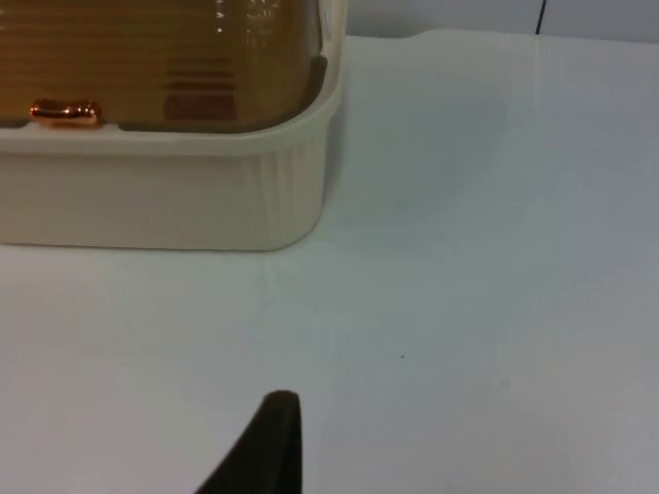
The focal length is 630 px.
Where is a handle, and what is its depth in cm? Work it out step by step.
Location: (65, 112)
Edge pixels: (29, 112), (99, 115)
Size in pixels = sqrt((99 - 29)^2 + (115 - 112)^2) = 70 px
Real size ≈ 4.4 cm
Distance from the camera = focal length * real size / size in pixels = 630 * 4.4 / 70 = 39.6 cm
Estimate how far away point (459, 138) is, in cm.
59.9
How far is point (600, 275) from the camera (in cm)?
48.5
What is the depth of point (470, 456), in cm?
39.3
